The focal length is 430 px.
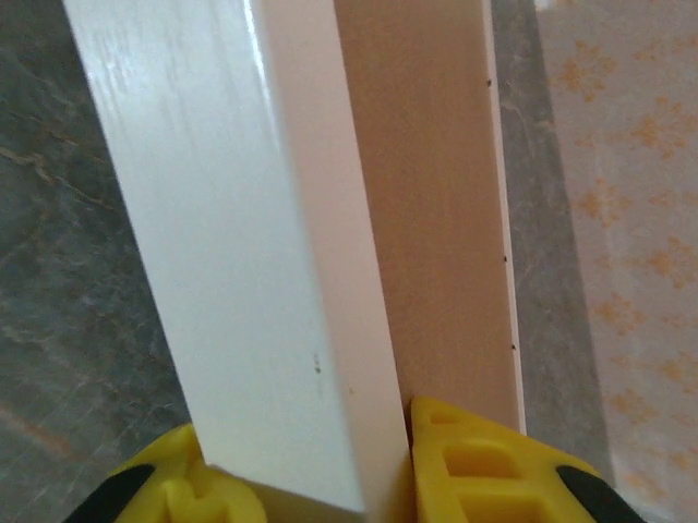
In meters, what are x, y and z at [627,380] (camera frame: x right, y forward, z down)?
(0.355, 0.547, 0.159)

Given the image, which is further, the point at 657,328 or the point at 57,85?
the point at 657,328

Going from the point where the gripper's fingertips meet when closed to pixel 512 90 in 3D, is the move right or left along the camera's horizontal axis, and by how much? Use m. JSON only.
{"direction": "right", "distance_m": 0.154}

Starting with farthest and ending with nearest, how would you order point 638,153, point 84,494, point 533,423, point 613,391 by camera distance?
point 613,391 > point 533,423 > point 638,153 > point 84,494

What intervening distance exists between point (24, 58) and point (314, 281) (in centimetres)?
20.9

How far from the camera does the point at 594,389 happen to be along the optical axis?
569 mm

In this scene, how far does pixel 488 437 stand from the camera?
7.2cm

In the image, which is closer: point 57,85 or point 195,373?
point 195,373

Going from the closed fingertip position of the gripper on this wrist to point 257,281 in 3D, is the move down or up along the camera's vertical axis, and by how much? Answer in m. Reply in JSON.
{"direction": "up", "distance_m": 0.032}

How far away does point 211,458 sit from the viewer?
6.9 centimetres

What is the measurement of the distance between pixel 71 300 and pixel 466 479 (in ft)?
0.669

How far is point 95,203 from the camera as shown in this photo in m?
0.203

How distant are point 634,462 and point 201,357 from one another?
735 millimetres

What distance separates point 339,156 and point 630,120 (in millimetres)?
466

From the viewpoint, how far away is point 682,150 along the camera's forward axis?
39.8 centimetres

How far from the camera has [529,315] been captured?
17.81 inches

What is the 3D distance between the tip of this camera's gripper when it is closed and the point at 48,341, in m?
0.174

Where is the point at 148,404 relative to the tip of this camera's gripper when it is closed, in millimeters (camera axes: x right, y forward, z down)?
(-108, 130, 42)

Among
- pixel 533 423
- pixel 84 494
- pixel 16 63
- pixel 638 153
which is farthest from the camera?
pixel 533 423

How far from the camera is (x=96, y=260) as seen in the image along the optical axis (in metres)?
0.205

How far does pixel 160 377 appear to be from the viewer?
0.226m

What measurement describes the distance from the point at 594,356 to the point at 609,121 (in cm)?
30.8

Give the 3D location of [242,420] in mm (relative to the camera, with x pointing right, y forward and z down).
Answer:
(-17, 65, 25)

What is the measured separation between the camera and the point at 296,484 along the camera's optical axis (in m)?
0.063

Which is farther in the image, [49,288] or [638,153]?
[638,153]

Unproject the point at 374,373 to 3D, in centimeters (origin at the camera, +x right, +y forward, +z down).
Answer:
(0.3, 6.5, 1.8)

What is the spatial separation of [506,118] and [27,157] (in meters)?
0.376
